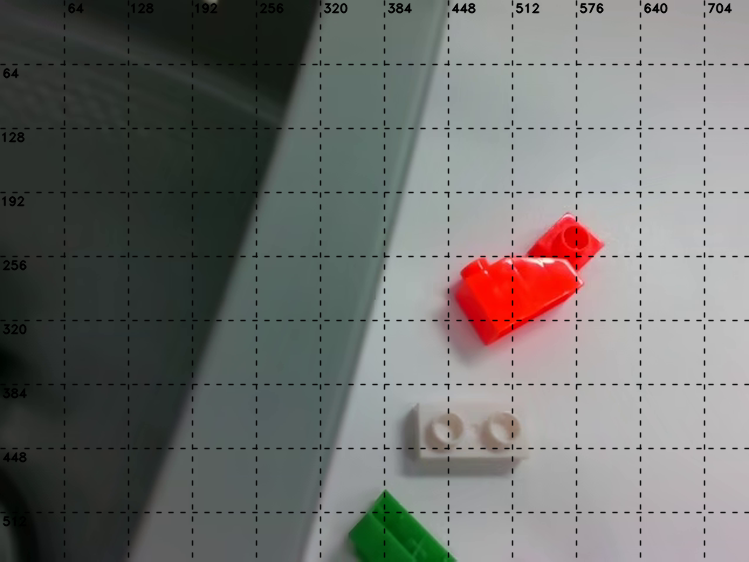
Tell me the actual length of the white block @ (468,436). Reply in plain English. Roughly 3.1 cm.
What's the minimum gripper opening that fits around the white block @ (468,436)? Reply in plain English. Probably around 1.7 cm.
